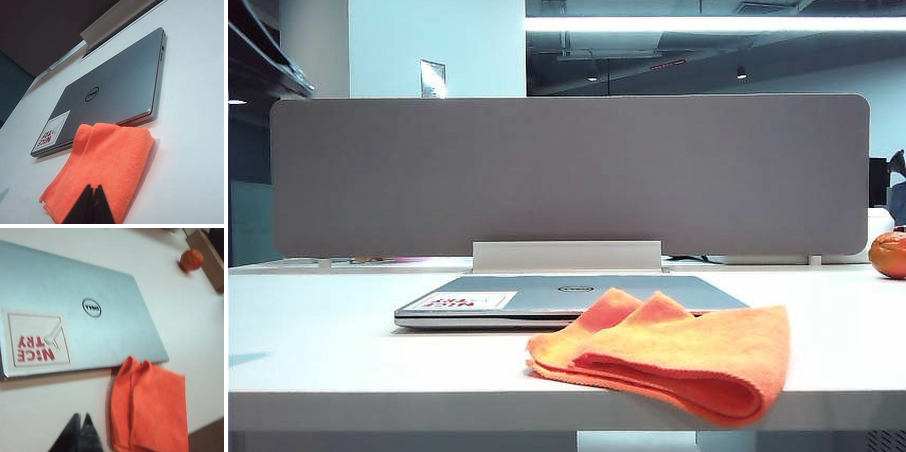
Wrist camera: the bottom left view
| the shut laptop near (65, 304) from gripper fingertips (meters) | 0.301 |
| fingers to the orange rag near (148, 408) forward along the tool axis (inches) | 8.1 |
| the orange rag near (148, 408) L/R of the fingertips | right |
